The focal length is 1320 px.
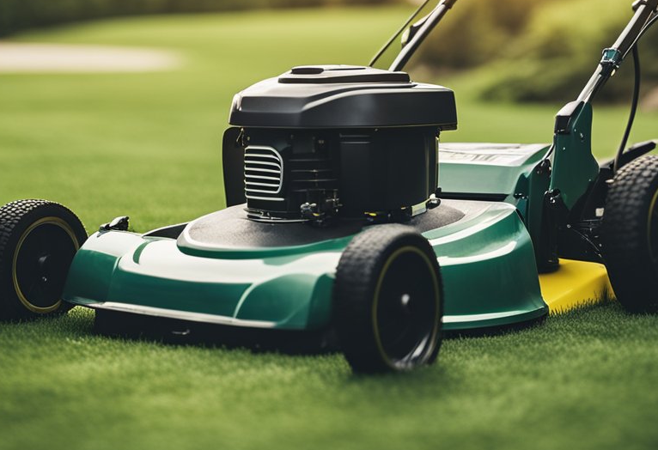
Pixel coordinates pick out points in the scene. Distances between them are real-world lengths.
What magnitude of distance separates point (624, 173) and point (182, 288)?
65.1 inches

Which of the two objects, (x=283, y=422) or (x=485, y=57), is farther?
(x=485, y=57)

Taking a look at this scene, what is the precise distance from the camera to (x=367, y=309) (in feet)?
12.3

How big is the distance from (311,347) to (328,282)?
9.0 inches

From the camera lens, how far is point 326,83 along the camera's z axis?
4382 millimetres

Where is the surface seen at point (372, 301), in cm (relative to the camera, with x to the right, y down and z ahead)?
(12, 22, 376)

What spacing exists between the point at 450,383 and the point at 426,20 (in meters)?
2.20

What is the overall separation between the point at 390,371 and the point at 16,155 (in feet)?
23.1

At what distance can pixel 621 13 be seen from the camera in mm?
14258

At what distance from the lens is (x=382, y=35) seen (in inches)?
878

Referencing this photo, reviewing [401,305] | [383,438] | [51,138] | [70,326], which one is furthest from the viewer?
[51,138]

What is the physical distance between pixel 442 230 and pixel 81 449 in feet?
5.39

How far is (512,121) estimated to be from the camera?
41.2ft

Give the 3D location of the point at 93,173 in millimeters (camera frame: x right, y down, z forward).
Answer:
(-1642, -357, 9187)

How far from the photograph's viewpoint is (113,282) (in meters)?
4.44

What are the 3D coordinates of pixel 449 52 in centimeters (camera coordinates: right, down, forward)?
(164, -234, 1779)

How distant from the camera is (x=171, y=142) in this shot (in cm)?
1120

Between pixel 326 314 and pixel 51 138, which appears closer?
pixel 326 314

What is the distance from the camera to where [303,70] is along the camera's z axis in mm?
4436

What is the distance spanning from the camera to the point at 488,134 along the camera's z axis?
37.6ft

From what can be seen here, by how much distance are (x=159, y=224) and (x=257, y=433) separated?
12.3 ft

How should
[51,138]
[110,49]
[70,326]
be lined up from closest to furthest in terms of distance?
[70,326]
[51,138]
[110,49]

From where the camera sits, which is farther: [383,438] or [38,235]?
[38,235]
